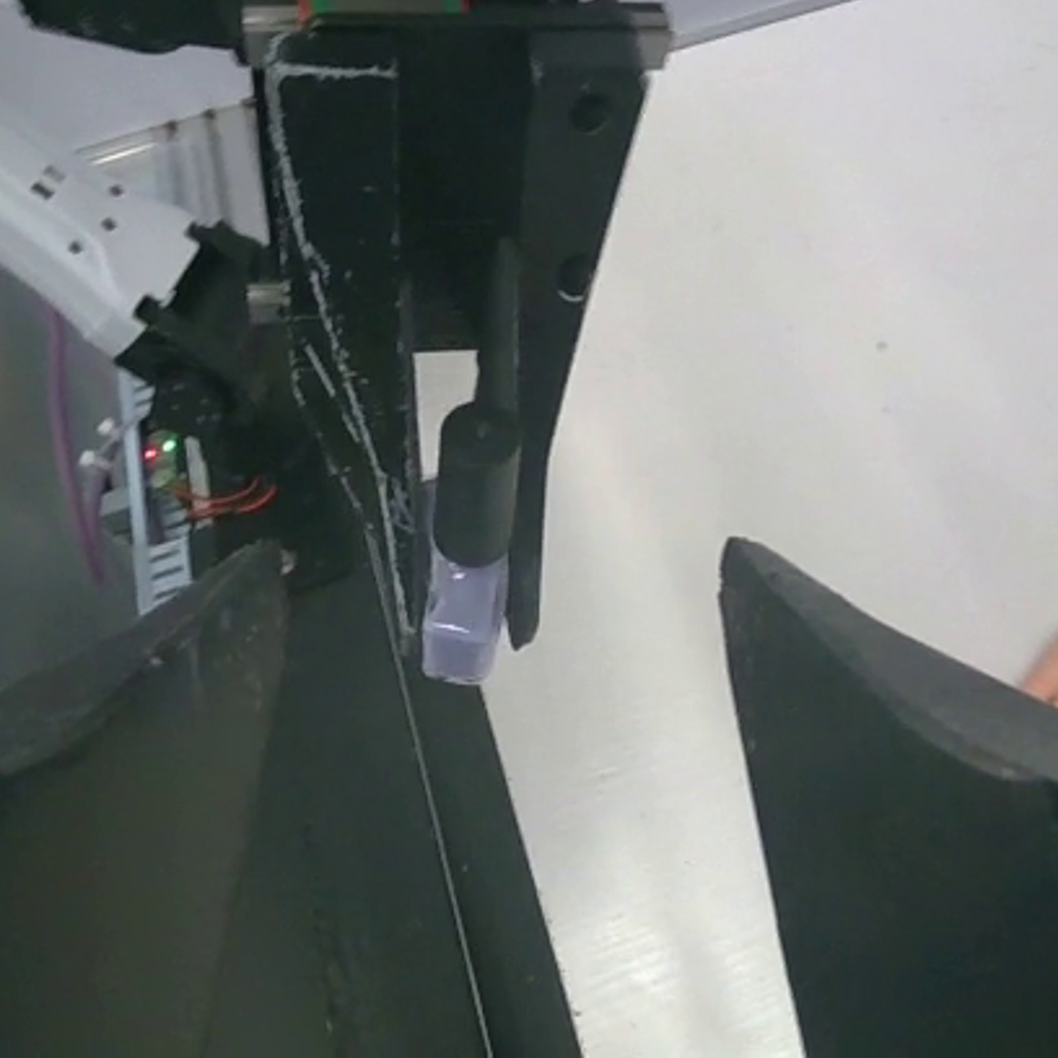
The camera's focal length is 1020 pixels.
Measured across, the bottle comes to 1.5 centimetres.
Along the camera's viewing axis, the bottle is 20.0 centimetres out.
